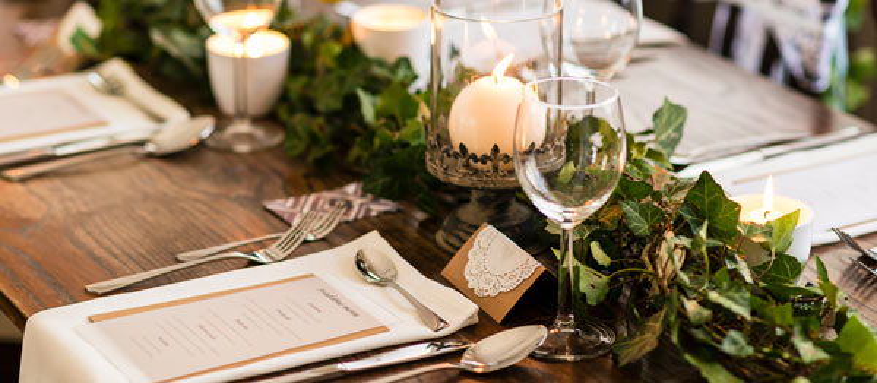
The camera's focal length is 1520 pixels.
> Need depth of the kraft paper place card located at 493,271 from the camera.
About 3.4 feet
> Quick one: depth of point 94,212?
About 3.9 feet
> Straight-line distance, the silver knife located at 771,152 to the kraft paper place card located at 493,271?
About 1.1 feet
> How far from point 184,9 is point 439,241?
About 1.8 feet
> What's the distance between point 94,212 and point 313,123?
About 0.7 feet
